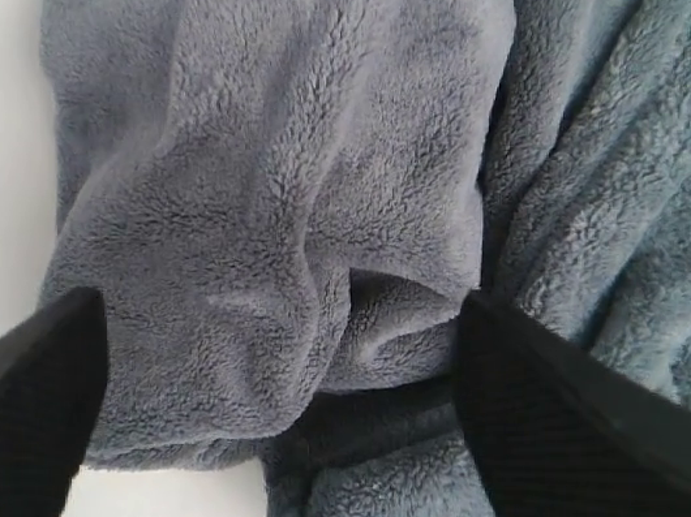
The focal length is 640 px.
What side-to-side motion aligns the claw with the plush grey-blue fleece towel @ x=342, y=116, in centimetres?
I'd say 2 centimetres to the right.
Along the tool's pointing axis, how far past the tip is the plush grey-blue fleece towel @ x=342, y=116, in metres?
Roughly 0.07 metres.
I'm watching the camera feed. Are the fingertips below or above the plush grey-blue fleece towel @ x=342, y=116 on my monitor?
The fingertips appear below the plush grey-blue fleece towel @ x=342, y=116 in the picture.
